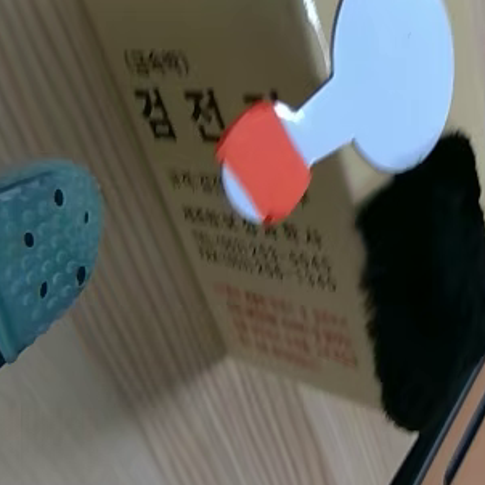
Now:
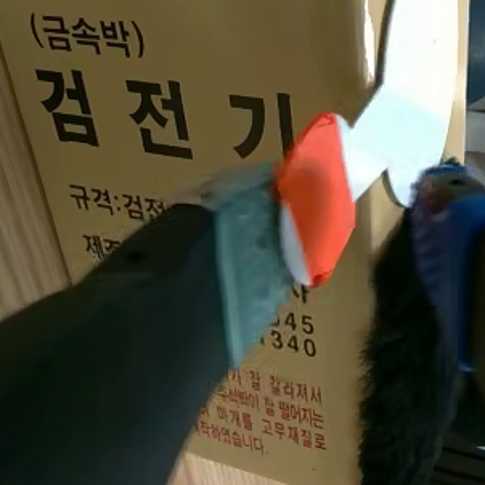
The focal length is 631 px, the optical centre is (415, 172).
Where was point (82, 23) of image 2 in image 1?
[152, 53]
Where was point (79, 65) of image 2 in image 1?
[156, 84]
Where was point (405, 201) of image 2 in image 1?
[389, 165]
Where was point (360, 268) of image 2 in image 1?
[348, 217]
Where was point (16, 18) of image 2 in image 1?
[117, 56]
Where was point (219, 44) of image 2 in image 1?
[228, 59]
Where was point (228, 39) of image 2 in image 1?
[232, 55]
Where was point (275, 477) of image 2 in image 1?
[333, 393]
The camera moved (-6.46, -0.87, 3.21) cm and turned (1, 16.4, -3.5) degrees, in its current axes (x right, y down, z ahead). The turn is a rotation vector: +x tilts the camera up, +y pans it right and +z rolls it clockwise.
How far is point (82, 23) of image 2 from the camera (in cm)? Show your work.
Same point in image 1: (152, 53)
Lens distortion: small
With the camera's turn undone = (152, 53) rotated by (-1, -16.4, 3.5) degrees = (-85, 19)
Shift in x = -85 - 82 = -167 px
Pixels from centre = -85 - 415 = -500 px
Depth = (focal length * move right - pixels from centre * move ahead) / shift = (631 * (-6.46) - (-500) * 3.21) / (-167) = (-4076.26 - (-1605)) / (-167) = -2471.26 / (-167) = 14.8 cm
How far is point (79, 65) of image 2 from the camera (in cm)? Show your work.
Same point in image 1: (156, 84)
Lens distortion: small
With the camera's turn undone = (156, 84) rotated by (-1, -16.4, 3.5) degrees = (-82, 56)
Shift in x = -82 - 79 = -161 px
Pixels from centre = -82 - 415 = -497 px
Depth = (focal length * move right - pixels from centre * move ahead) / shift = (631 * (-6.46) - (-497) * 3.21) / (-161) = (-4076.26 - (-1595.37)) / (-161) = -2480.89 / (-161) = 15.4 cm
